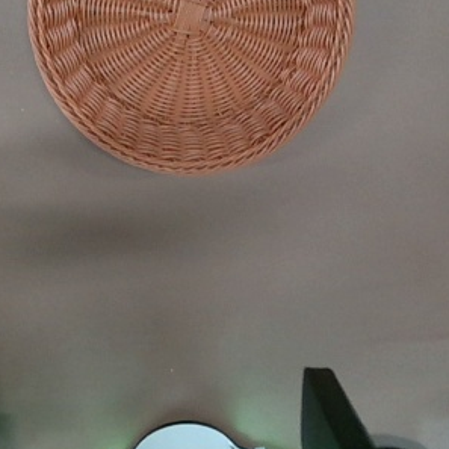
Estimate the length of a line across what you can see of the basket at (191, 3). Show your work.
Real size ≈ 29.0 cm
Edge pixels: (29, 3), (353, 3)
Apparent size = 353 − 29 = 324 px
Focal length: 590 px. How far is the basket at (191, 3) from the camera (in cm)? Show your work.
Depth = focal length × real size ÷ apparent size = 590 × 29.0 ÷ 324 = 52.8 cm
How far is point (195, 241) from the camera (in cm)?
66.3
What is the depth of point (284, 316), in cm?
70.0
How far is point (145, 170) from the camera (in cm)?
63.3
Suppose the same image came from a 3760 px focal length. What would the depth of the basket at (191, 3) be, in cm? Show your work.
Depth = focal length × real size ÷ apparent size = 3760 × 29.0 ÷ 324 = 336.5 cm
